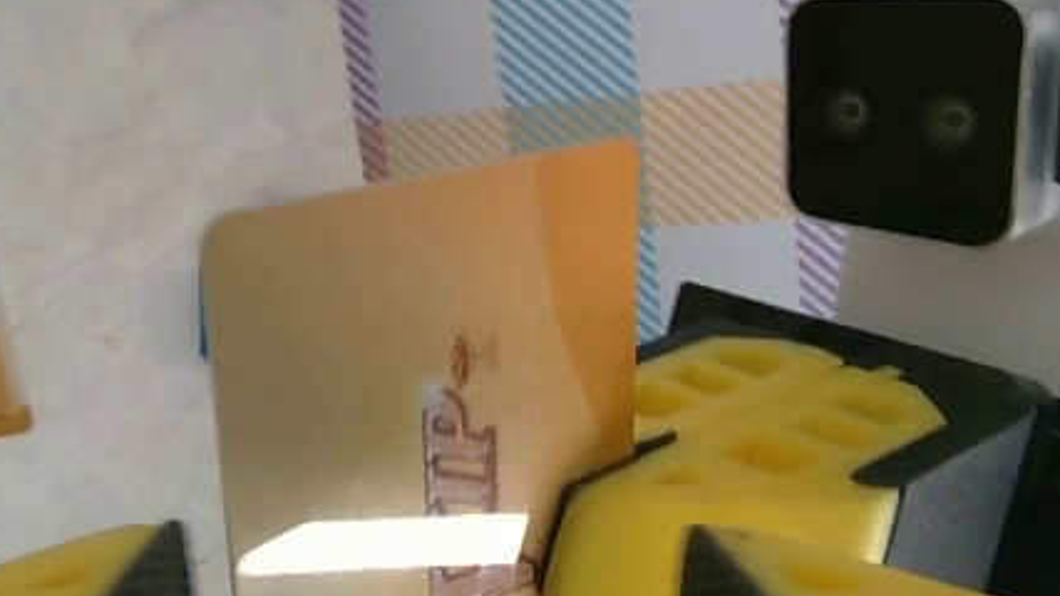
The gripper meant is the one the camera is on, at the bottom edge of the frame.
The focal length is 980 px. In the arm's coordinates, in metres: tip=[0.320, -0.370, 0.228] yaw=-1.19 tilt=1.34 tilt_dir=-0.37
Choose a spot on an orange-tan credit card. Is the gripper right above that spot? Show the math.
Orange-tan credit card: at (418, 455)
Going straight down, the gripper lands at: (308, 577)
Offset right in the picture ≈ 0.005 m
Offset up in the picture ≈ 0.012 m
Picture right, in the arm's axes = (cos(yaw), sin(yaw)) = (cos(-1.19), sin(-1.19)) = (0.372, -0.928)
Picture up, in the arm's axes = (-sin(yaw), cos(yaw)) = (0.928, 0.372)
Move = offset right × picture right + offset up × picture up = 0.005 × (0.372, -0.928) + 0.012 × (0.928, 0.372) = (0.013, 0.000) m
Target = tip + move = (0.320, -0.370) + (0.013, 0.000) = (0.333, -0.370) m
Distance to move = √(0.013² + 0.000²) = 0.013 m
Lined up (within 0.02 m)? 0.013 < 0.02, so yes
